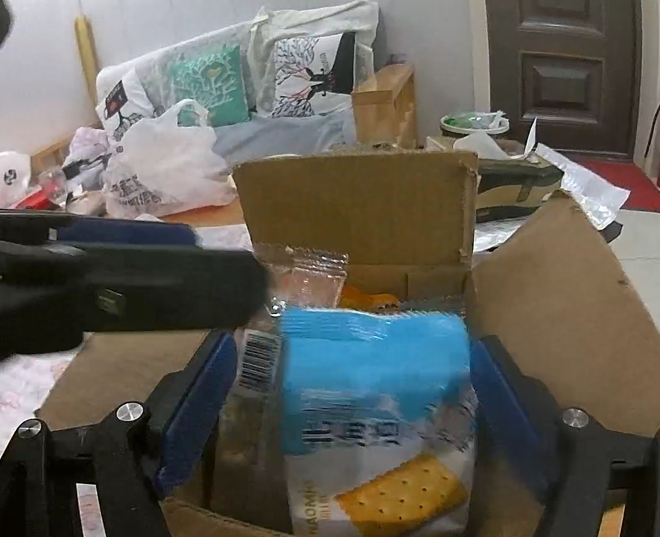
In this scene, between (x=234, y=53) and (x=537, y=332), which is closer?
(x=537, y=332)

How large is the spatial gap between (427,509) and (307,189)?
0.538ft

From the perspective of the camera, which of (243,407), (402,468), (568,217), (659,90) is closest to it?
(402,468)

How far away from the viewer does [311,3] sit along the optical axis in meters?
1.461

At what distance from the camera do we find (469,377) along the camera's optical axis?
0.408 ft

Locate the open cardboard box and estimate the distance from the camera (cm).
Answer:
[350,213], 20.6 cm

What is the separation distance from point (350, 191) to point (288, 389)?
11.2 cm

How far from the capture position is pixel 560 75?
5.000ft

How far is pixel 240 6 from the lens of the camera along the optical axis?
1.534 m

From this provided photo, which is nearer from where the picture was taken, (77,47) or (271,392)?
(271,392)

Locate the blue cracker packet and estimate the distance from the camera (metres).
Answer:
(375, 411), 0.122 metres

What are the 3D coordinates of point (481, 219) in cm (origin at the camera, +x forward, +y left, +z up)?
(37.8, -16.1, 5.1)

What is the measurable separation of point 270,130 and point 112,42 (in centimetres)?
146.9

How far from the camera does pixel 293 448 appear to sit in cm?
12.3

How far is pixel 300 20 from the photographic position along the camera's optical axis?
1443mm

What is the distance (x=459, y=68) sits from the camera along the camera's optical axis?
149.4 centimetres

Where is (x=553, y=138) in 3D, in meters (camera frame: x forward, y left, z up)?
(1.741, -1.233, 0.702)

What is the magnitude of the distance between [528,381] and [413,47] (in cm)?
176.8

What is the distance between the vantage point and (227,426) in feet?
0.548
